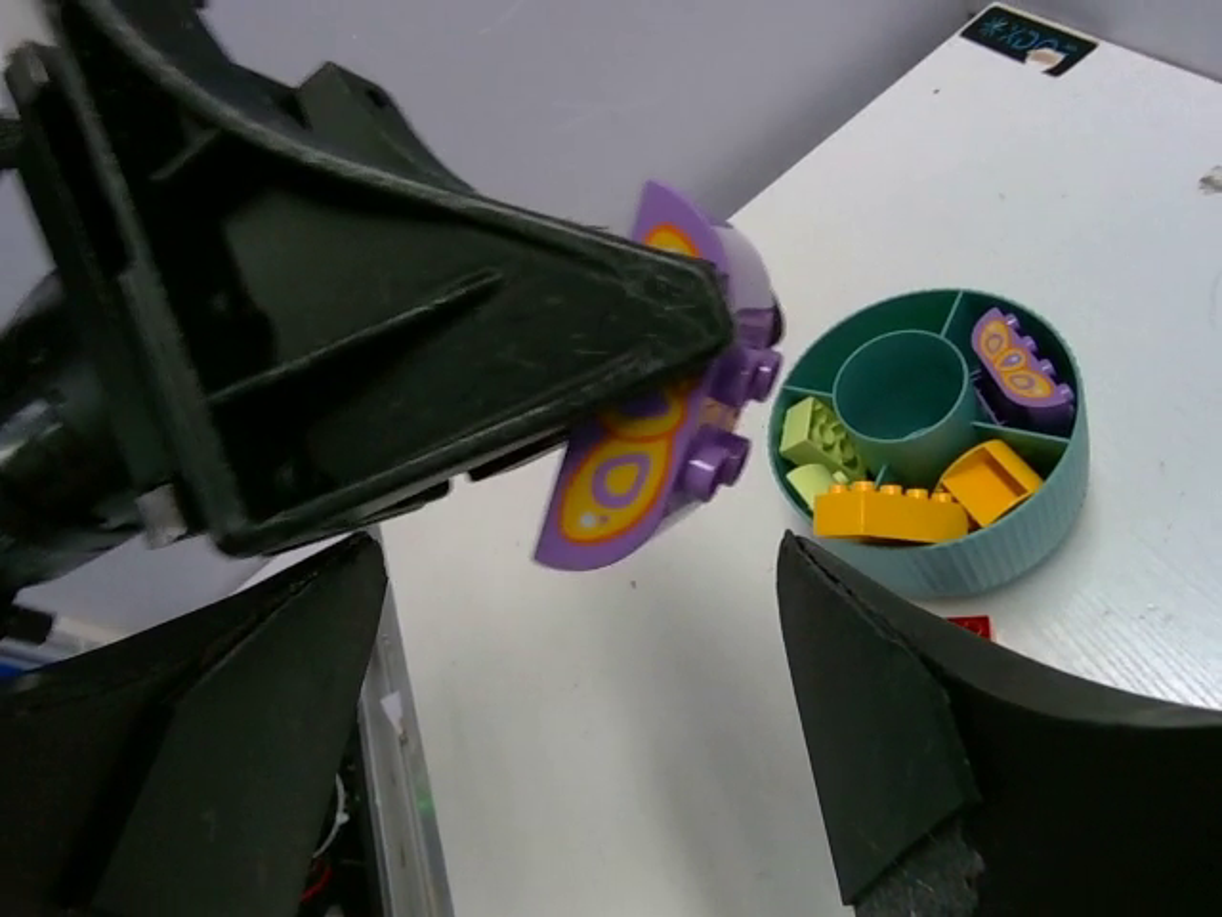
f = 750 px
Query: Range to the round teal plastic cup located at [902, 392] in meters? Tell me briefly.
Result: Around 0.385 metres.
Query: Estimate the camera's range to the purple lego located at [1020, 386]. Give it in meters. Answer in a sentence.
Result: Its depth is about 0.337 metres.
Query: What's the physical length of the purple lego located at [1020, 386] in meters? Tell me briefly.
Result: About 0.062 metres, I think.
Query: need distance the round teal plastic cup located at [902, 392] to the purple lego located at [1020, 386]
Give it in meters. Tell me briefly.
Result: Just about 0.059 metres.
